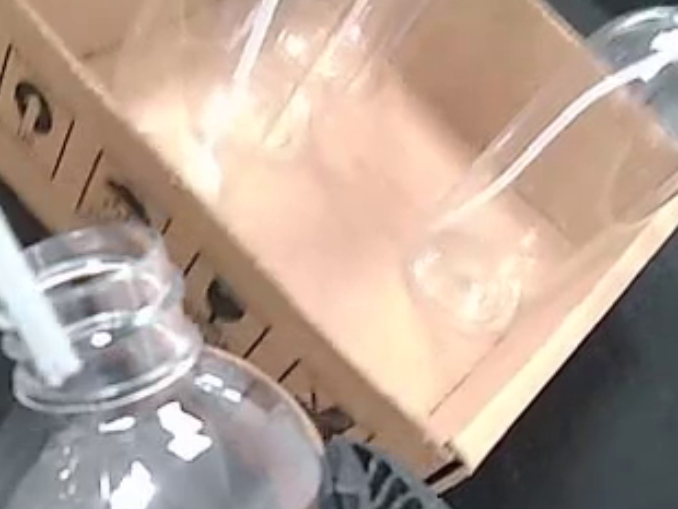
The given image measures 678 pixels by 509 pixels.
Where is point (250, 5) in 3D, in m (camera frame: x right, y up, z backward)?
(-0.019, 0.052, -0.215)

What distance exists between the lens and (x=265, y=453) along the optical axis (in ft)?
0.407

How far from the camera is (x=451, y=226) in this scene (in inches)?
11.98

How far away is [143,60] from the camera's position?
0.287m

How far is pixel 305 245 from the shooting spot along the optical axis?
0.910 ft

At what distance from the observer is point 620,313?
328 mm

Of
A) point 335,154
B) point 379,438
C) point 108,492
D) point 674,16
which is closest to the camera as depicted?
point 108,492

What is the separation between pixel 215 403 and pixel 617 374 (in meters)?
0.212

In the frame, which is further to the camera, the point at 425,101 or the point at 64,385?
the point at 425,101

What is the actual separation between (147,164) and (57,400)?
9.7 centimetres

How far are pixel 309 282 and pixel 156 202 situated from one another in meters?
0.069

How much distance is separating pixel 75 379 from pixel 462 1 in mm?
233

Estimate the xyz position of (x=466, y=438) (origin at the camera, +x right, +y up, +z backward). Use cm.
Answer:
(2.5, -3.6, -19.6)

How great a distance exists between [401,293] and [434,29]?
9.4cm

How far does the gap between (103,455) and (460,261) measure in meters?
0.195

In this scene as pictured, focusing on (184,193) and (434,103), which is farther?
(434,103)

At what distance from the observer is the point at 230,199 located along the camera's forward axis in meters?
0.273

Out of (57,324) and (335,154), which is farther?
(335,154)

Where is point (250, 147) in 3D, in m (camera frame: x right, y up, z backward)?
(-0.025, 0.031, -0.287)

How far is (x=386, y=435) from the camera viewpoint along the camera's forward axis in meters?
0.200

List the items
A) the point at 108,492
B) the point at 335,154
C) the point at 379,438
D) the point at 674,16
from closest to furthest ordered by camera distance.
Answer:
the point at 108,492
the point at 379,438
the point at 674,16
the point at 335,154

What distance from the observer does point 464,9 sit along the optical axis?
1.054 ft

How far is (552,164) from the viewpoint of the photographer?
0.879 ft
